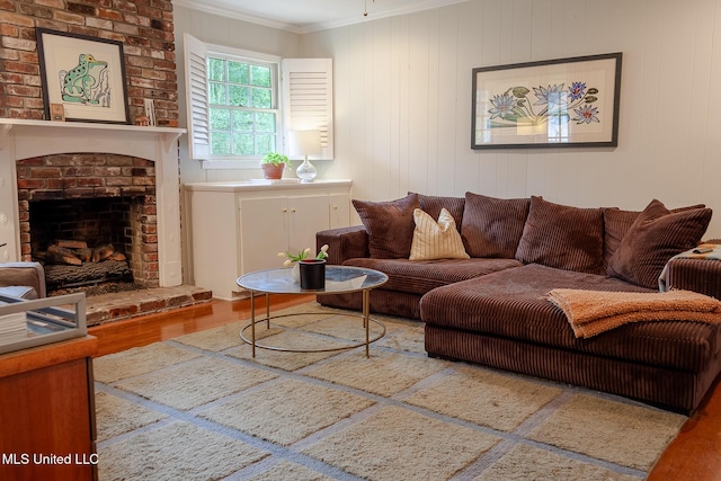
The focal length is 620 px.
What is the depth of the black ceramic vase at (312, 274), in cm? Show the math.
Endpoints: (312, 259), (312, 290)
Actual span ≈ 16.2 cm
Span in the image = 290 − 259 = 31 px
Depth = focal length × actual span / span in the image = 620 × 16.2 / 31 = 324.0 cm
